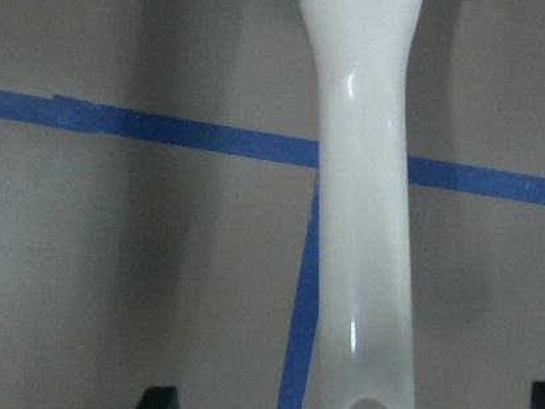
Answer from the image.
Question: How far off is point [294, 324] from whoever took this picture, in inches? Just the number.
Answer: 9.1

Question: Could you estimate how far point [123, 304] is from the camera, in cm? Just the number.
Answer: 23.4

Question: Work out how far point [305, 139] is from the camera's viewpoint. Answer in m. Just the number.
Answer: 0.216

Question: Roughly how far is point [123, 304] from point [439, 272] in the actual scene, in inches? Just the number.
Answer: 4.7

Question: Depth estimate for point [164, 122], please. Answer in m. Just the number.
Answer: 0.218

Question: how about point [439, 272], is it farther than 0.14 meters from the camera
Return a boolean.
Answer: True

